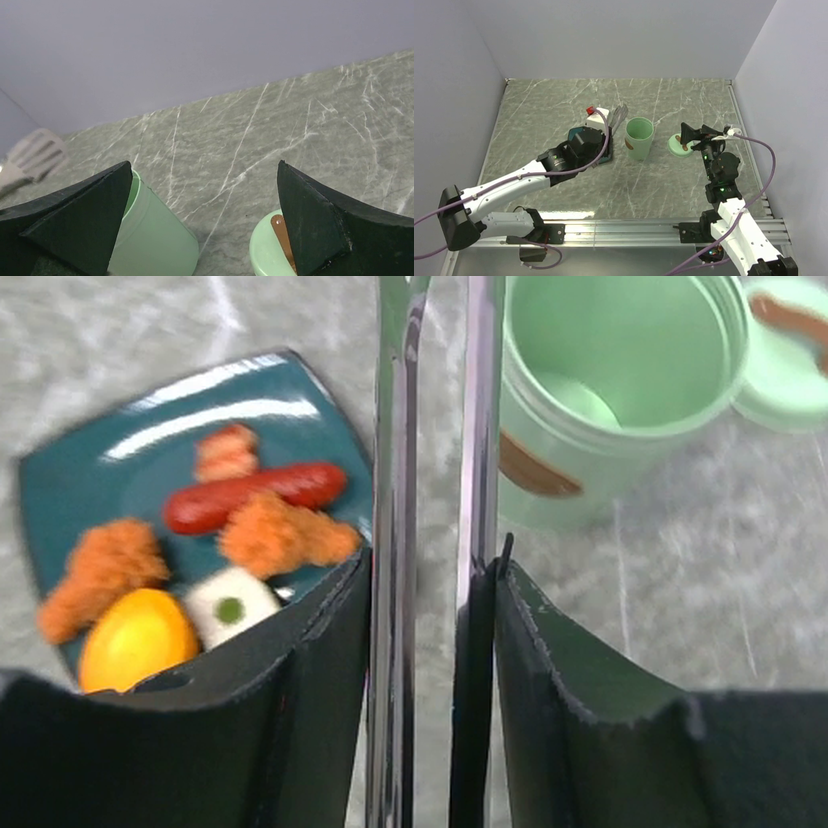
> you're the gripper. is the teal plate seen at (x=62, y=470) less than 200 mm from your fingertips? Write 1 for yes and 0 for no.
0
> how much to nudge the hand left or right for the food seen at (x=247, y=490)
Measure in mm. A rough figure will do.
107 mm to the left
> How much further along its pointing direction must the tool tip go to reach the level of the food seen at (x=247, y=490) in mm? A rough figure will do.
128 mm
